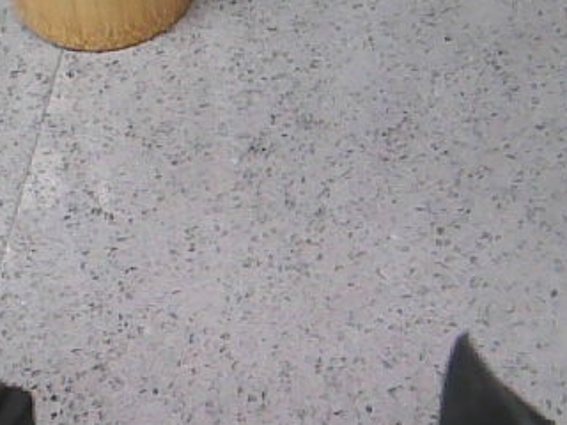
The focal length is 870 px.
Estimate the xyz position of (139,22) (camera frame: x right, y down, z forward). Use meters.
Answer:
(-0.057, -0.075, 0.341)

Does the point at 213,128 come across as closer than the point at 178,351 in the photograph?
No

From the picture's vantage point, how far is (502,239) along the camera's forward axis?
0.307 m

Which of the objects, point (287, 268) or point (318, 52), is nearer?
point (287, 268)

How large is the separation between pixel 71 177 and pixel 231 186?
59 millimetres

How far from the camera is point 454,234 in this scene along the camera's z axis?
307 millimetres

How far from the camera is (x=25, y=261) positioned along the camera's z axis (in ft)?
0.975

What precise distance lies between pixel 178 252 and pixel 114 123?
0.206 feet

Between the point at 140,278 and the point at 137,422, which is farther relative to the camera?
the point at 140,278

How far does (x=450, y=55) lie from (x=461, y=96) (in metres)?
0.021

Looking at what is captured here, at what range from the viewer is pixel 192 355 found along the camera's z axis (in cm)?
28.1

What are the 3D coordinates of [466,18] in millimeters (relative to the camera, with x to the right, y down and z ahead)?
(74, -79, 362)

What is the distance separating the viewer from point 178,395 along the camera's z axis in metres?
0.273

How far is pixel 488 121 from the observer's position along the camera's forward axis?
334 mm

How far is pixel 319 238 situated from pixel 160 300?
2.34 inches

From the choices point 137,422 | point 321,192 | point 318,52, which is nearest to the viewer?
point 137,422

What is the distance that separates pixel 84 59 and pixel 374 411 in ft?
0.588

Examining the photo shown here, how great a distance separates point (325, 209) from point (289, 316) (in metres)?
0.043

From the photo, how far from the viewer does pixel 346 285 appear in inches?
11.63

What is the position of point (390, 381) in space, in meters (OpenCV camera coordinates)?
(0.033, 0.053, 0.278)

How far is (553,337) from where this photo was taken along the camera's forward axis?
288mm

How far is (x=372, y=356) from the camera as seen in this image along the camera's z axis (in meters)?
0.283

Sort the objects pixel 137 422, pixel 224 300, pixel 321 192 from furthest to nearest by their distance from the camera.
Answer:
pixel 321 192, pixel 224 300, pixel 137 422
